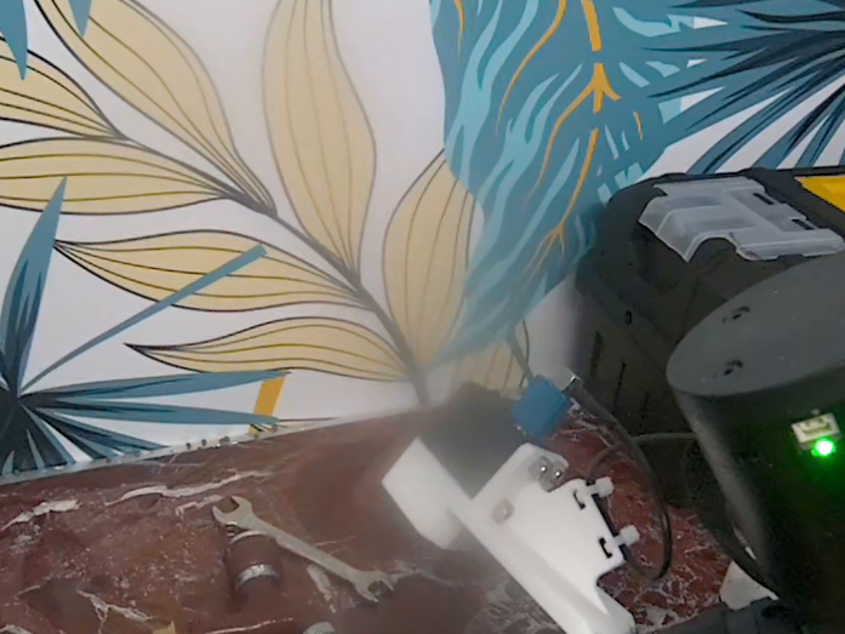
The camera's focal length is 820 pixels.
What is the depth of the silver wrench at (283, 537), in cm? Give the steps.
Real span ~ 14.3 cm
Edges: (217, 504), (387, 590)
Apparent span = sqrt((387 - 217)**2 + (590 - 504)**2) = 191 px
Depth = focal length * real span / apparent span = 820 * 14.3 / 191 = 61.4 cm
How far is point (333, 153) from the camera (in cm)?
61.9
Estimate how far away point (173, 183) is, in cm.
59.5
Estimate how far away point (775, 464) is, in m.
0.17
